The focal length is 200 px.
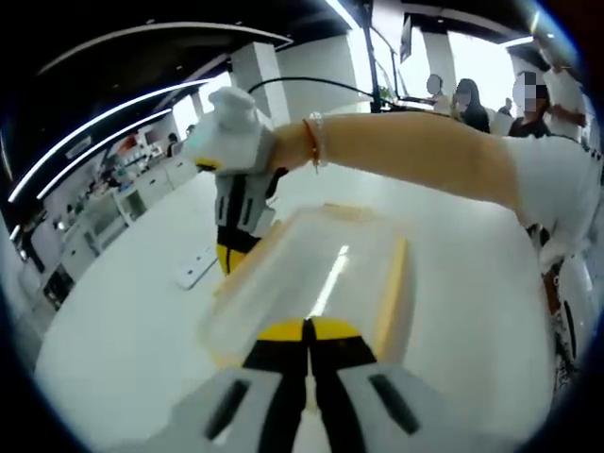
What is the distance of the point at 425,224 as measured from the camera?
30.5 cm

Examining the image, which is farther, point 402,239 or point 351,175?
point 351,175

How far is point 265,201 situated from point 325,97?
208.49 inches

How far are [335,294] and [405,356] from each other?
11.5 centimetres

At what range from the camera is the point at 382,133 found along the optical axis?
180mm

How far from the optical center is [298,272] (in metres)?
0.277

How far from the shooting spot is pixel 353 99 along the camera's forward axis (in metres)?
4.109

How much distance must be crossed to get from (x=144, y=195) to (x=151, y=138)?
390.1 centimetres

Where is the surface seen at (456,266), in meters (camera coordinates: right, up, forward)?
(0.215, -0.056, 0.220)

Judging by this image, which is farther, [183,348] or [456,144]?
[183,348]

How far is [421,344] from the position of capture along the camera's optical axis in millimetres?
157

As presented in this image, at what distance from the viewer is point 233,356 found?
7.15 inches

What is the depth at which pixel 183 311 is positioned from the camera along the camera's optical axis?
0.243 m

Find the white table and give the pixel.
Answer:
(123, 329)

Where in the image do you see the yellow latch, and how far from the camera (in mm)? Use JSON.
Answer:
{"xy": [394, 299], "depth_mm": 211}

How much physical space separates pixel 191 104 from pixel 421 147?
22.814 feet

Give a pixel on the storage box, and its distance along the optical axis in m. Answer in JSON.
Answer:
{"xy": [321, 284], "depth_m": 0.252}

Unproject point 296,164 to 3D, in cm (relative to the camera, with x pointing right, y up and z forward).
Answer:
(-1.1, 7.4, 22.8)

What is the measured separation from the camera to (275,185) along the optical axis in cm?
20.5

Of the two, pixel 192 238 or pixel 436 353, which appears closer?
pixel 436 353
